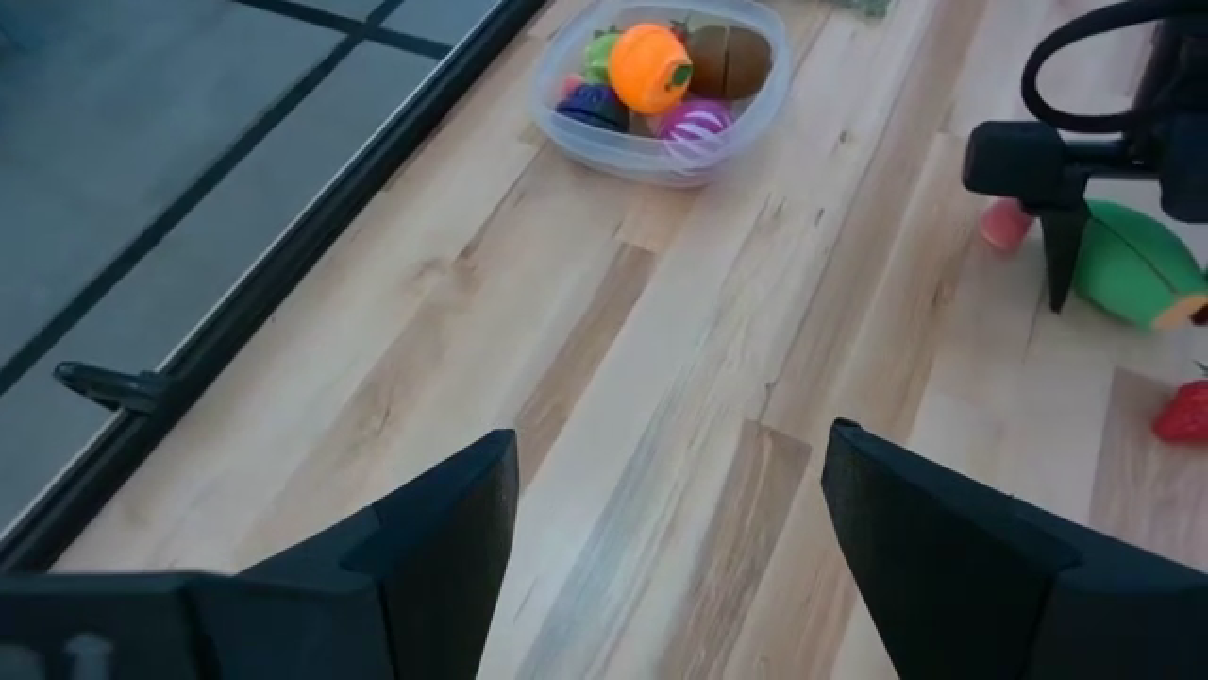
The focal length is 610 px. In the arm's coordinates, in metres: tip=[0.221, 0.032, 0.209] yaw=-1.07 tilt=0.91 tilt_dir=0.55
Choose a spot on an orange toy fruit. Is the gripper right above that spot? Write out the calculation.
Orange toy fruit: pixel (648, 59)
Going straight down, the gripper lands at: (660, 625)
Error right in the image ≈ 0.006 m
Error up in the image ≈ 0.322 m
Image right, in the arm's axes = (cos(yaw), sin(yaw)) = (cos(-1.07), sin(-1.07)) = (0.480, -0.877)
Image up, in the arm's axes = (-sin(yaw), cos(yaw)) = (0.877, 0.480)
Move = error right · image right + error up · image up = 0.006 · (0.480, -0.877) + 0.322 · (0.877, 0.480) = (0.285, 0.149) m
Goal = tip + move = (0.221, 0.032) + (0.285, 0.149) = (0.506, 0.181) m
Length of the move = √(0.285² + 0.149²) = 0.322 m
Lined up (within 0.02 m)? 0.322 ≥ 0.02, so no
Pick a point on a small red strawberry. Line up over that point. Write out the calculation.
Small red strawberry: pixel (1180, 425)
Going straight down, the gripper lands at: (660, 625)
Error right in the image ≈ 0.266 m
Error up in the image ≈ 0.086 m
Image right, in the arm's axes = (cos(yaw), sin(yaw)) = (cos(-1.07), sin(-1.07)) = (0.480, -0.877)
Image up, in the arm's axes = (-sin(yaw), cos(yaw)) = (0.877, 0.480)
Move = error right · image right + error up · image up = 0.266 · (0.480, -0.877) + 0.086 · (0.877, 0.480) = (0.203, -0.192) m
Goal = tip + move = (0.221, 0.032) + (0.203, -0.192) = (0.424, -0.160) m
Length of the move = √(0.203² + (-0.192)²) = 0.279 m
Already lined up (within 0.02 m)? 0.279 ≥ 0.02, so no
